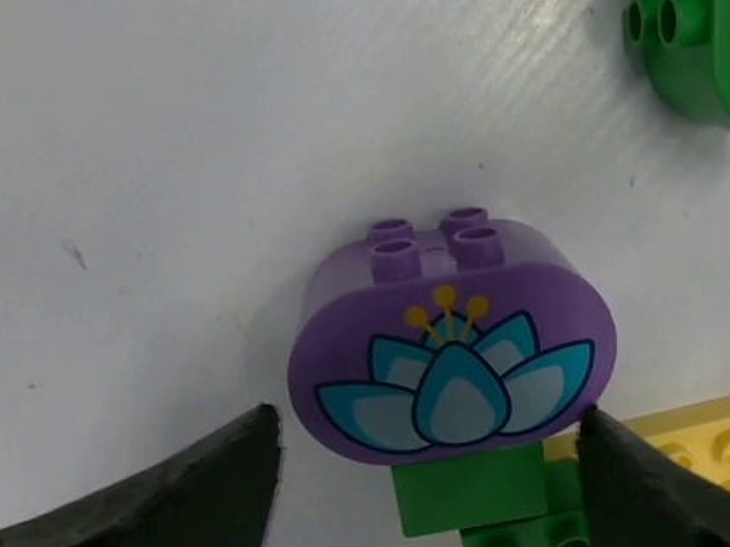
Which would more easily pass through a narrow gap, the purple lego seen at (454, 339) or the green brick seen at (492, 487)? The green brick
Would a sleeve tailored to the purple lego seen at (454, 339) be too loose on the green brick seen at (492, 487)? Yes
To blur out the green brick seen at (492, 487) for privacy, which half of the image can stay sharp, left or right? Left
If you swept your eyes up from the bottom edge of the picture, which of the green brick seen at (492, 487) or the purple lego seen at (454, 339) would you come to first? The green brick
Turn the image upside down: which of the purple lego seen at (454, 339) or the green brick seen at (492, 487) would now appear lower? The purple lego
